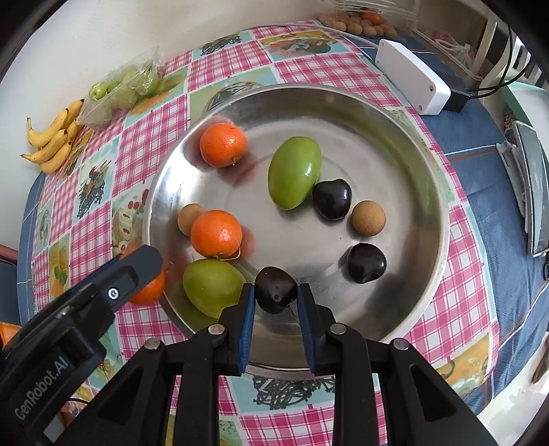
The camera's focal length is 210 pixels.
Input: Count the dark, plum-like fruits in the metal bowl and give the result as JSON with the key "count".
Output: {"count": 3}
Input: How far is it from the white box near column 411, row 80 over to the point at column 353, row 291, in metres?
Output: 0.237 m
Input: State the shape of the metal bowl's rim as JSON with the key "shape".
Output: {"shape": "round"}
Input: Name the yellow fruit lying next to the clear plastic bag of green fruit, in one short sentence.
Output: Bananas are lying next to the clear plastic bag.
Input: Along the viewing direction, how far away is the dark plum-like fruit near column 275, row 290, in metres?
Output: 0.117 m
Input: Depth estimate for the white box near column 411, row 80, please. Use metres.
Output: 0.149 m
